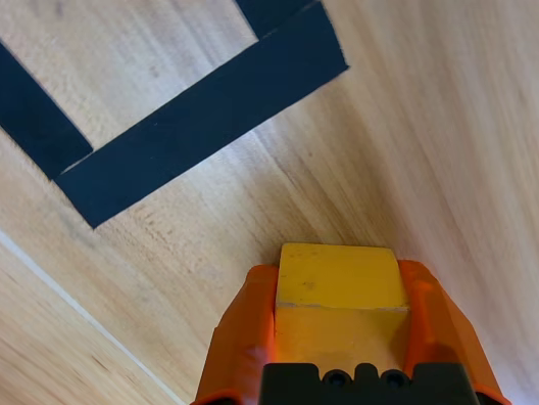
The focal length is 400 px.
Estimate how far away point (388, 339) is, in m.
0.123
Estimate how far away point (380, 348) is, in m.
0.125
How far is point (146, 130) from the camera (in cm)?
12.5
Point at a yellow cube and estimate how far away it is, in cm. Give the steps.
Location: (342, 304)
Edge pixels: (275, 307), (409, 314)
Apparent size = √((409 - 275)² + (314 - 307)²) = 134 px
Real size ≈ 4.0 cm
Distance from the camera = focal length · real size / apparent size = 400 · 4.0 / 134 = 11.9 cm
